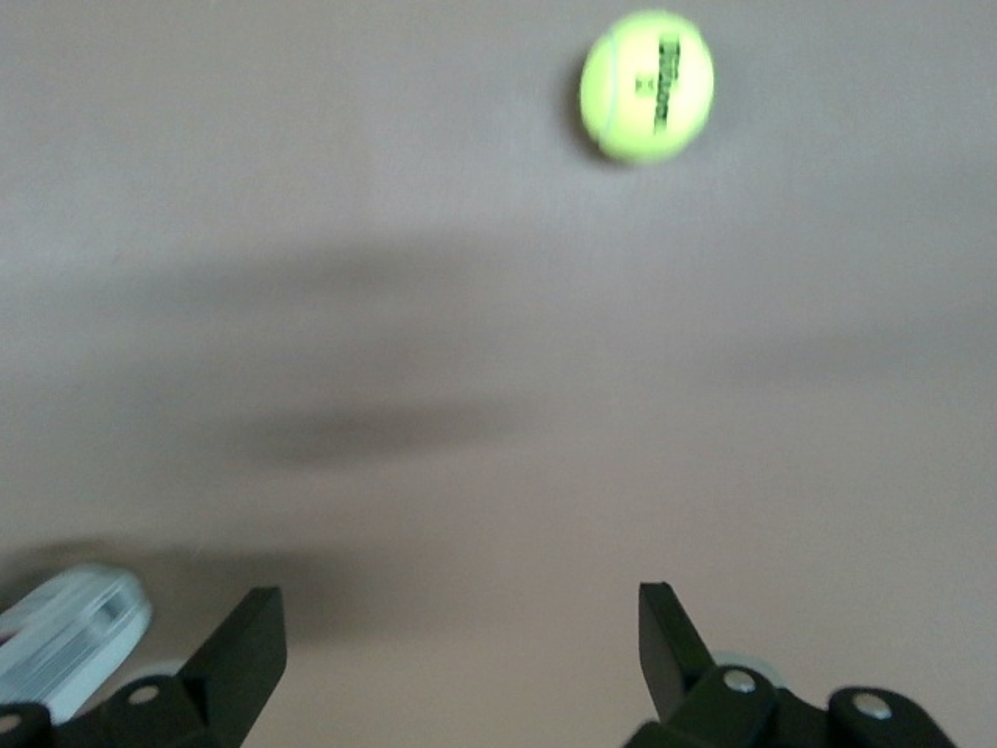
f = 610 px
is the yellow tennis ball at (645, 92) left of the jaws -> no
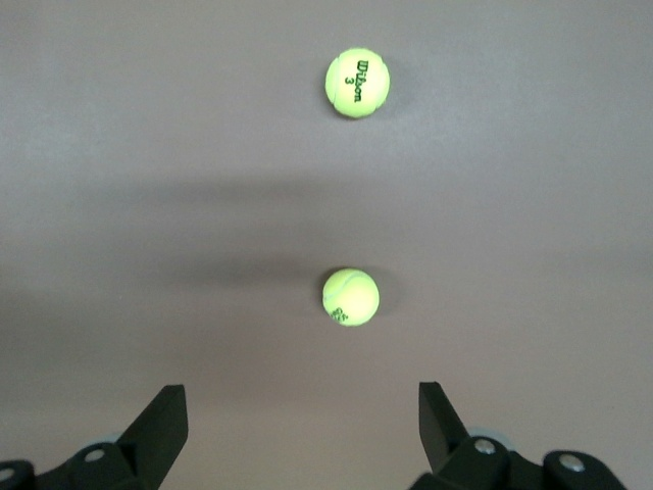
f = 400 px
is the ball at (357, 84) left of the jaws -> no
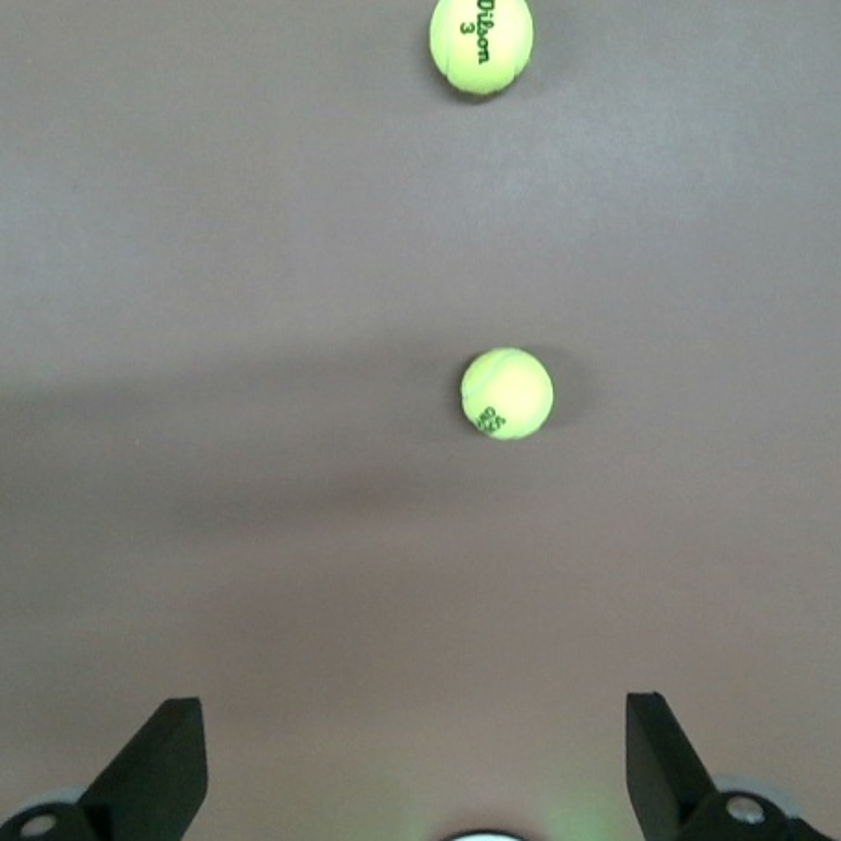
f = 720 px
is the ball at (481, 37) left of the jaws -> no
